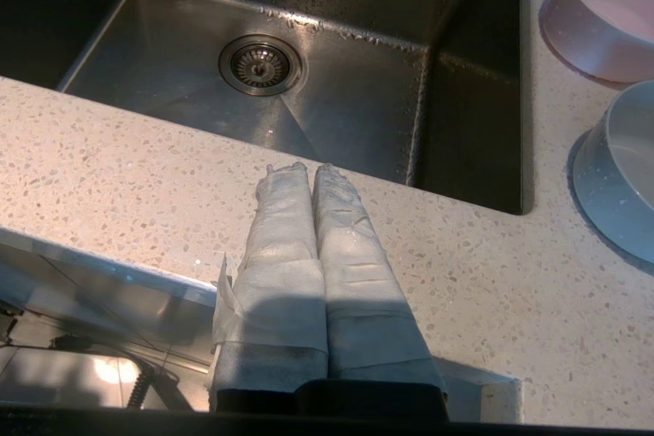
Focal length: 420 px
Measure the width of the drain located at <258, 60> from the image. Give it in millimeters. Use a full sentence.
The drain located at <258, 60> is roughly 117 millimeters across.
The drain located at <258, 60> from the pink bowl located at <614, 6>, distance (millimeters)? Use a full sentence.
Taking depth into account, the drain located at <258, 60> and the pink bowl located at <614, 6> are 401 millimeters apart.
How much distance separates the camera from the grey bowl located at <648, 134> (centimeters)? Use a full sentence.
In camera coordinates, the grey bowl located at <648, 134> has a depth of 28.4 centimeters.
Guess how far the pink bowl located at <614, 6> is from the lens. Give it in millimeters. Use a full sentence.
Relative to the camera, the pink bowl located at <614, 6> sits at a depth of 347 millimeters.
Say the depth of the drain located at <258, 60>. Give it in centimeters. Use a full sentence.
The drain located at <258, 60> is at a depth of 60.3 centimeters.
